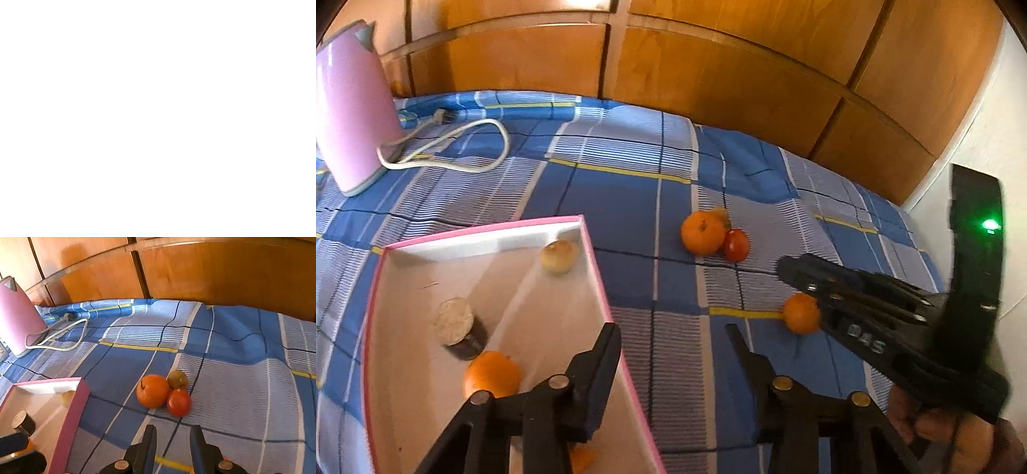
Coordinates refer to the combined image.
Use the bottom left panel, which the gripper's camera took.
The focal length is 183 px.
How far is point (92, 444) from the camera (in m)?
0.190
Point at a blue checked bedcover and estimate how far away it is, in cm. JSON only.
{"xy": [310, 412], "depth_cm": 16.7}
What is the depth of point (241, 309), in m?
0.296
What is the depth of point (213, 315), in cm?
30.8
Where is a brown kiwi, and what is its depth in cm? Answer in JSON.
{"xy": [177, 379], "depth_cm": 21.0}
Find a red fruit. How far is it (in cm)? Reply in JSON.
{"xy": [179, 402], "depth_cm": 18.8}
